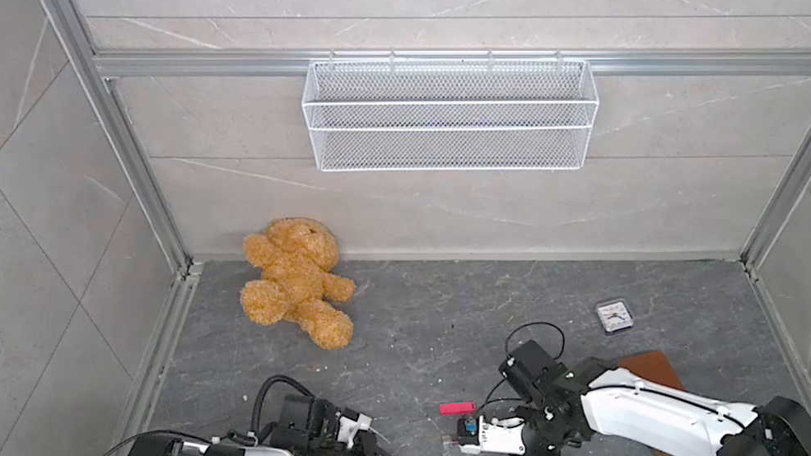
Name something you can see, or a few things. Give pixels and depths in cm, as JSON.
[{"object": "small square pink-white packet", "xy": [615, 315], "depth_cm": 111.2}, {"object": "white wire mesh basket", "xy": [348, 125], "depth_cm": 95.4}, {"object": "brown teddy bear", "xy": [296, 257], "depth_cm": 111.3}]
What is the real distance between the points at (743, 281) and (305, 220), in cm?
87.9
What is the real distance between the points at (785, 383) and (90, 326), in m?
1.176
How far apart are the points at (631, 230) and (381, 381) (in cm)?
59.2
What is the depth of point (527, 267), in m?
1.218
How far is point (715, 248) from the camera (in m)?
1.275
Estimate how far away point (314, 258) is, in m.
1.138
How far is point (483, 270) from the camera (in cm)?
121.3
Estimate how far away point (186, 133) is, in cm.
104.5
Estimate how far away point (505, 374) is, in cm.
78.3
